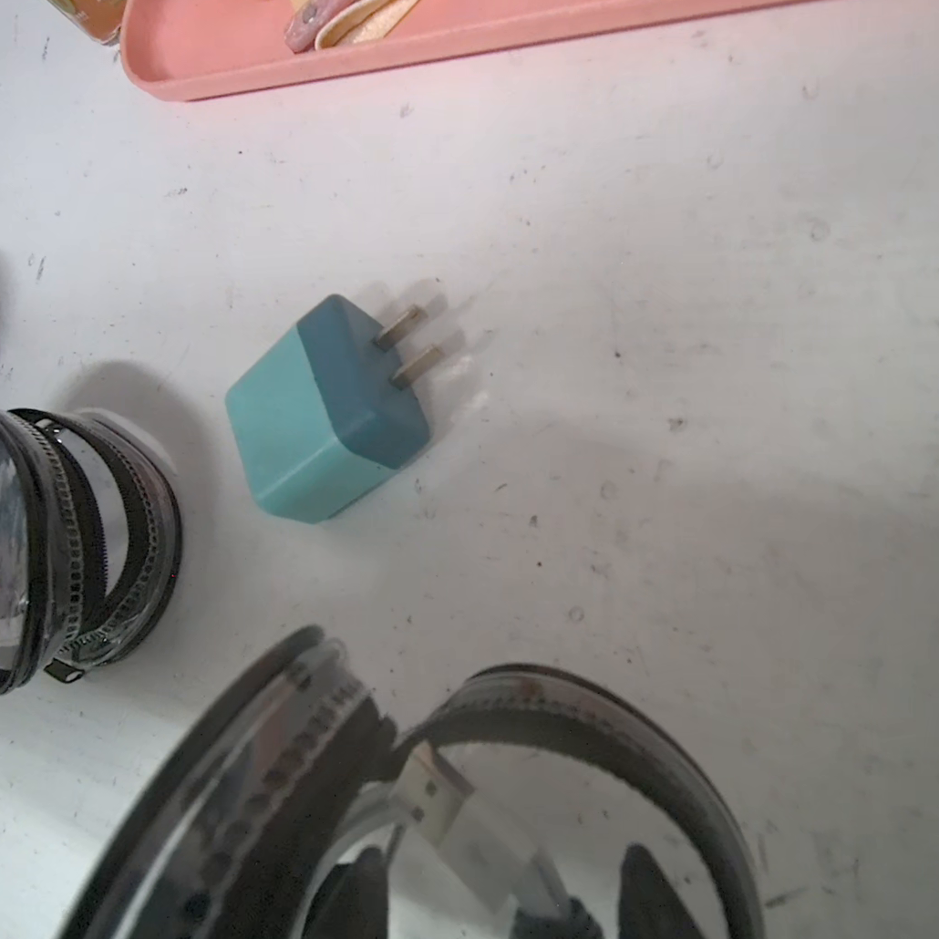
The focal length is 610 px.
For a student exercise: find the displacement, in the gripper frame, from the fingertips to the teal plug. Tell me briefly. -> 4.5cm left, 4.1cm up and 8.5cm forward in the hand's frame.
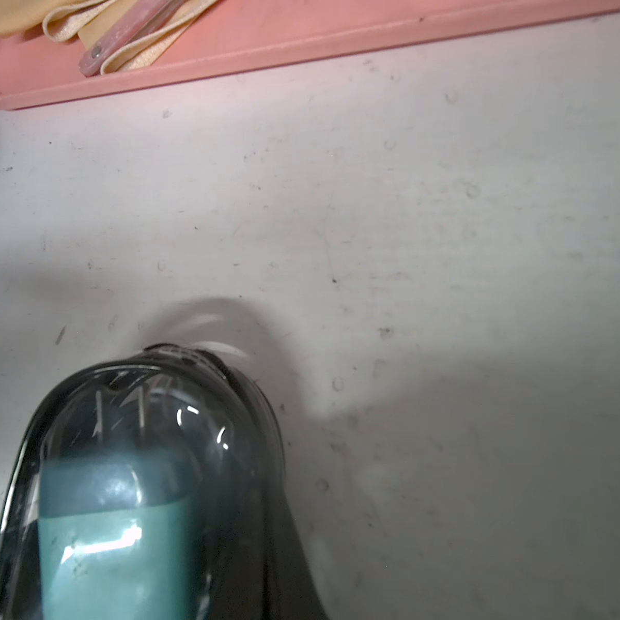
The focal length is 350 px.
For a student exercise: find the displacement, in the gripper frame, from the fingertips to the pink tray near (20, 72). Tell me briefly. -> 14.4cm left, 11.1cm up and 17.4cm forward in the hand's frame.
